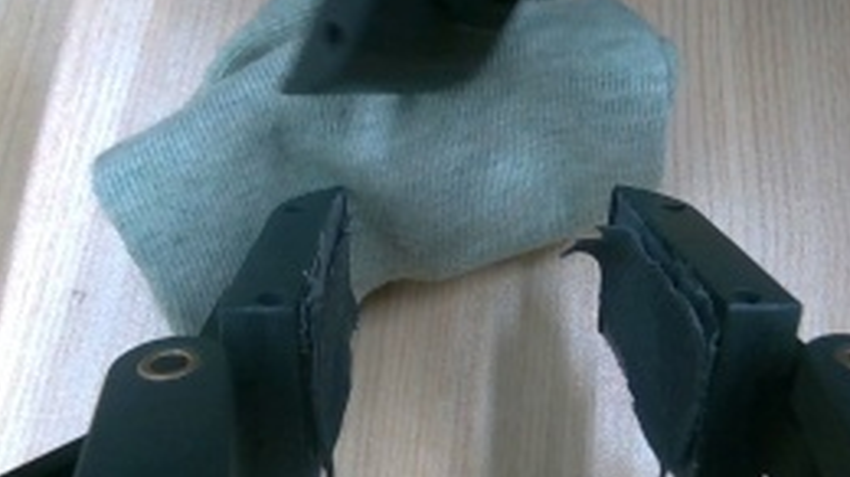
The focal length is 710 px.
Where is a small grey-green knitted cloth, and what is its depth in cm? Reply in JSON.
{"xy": [478, 164], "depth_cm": 10.7}
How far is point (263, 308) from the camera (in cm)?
7.0
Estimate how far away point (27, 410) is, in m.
0.13
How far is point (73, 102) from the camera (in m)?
0.15
